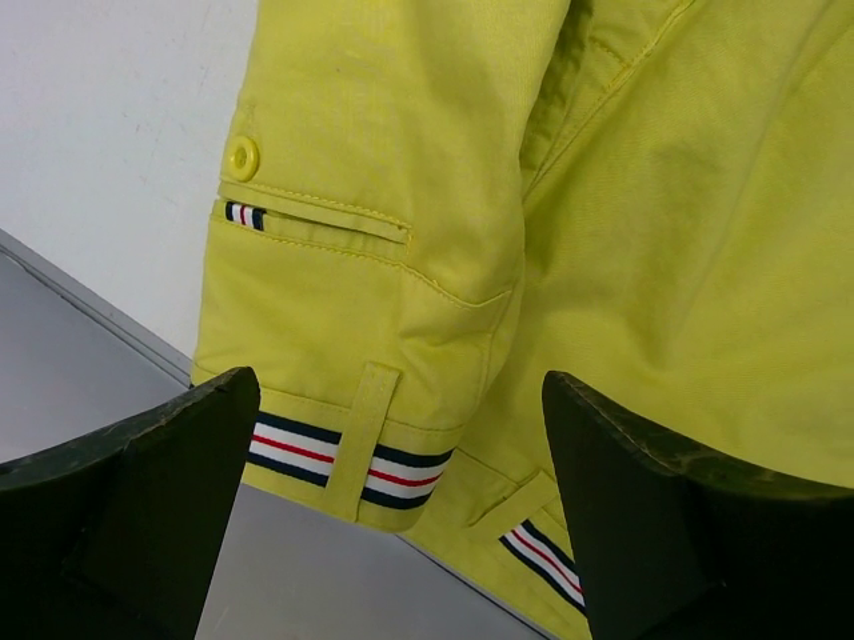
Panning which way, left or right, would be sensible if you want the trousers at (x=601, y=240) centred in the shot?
Right.
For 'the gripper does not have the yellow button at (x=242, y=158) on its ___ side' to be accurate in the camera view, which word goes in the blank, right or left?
Right.
